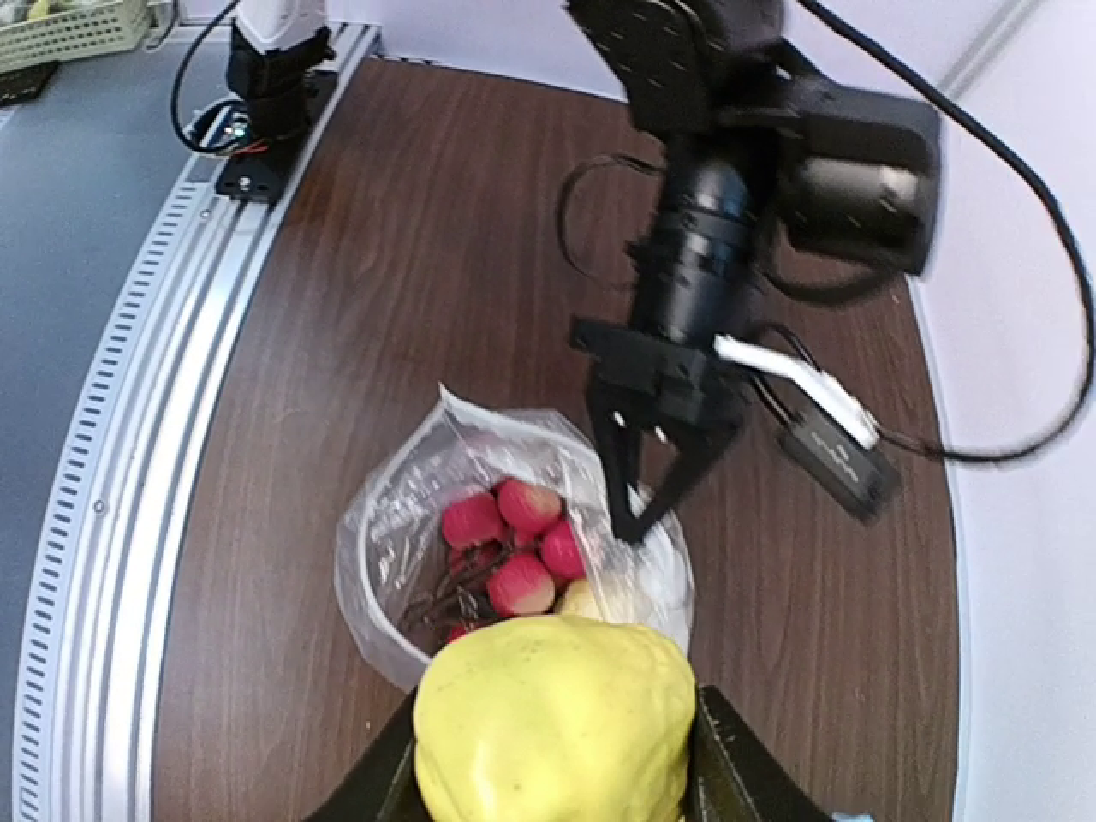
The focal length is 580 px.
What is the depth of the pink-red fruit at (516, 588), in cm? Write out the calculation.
Real size ≈ 4.0 cm
Edges: (489, 597), (551, 577)
Size in the image = √((551 − 489)² + (597 − 577)²) = 65 px
Distance = focal length × real size ÷ size in the image = 580 × 4.0 ÷ 65 = 35.7 cm
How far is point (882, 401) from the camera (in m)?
0.543
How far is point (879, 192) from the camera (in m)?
0.177
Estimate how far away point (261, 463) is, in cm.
38.8
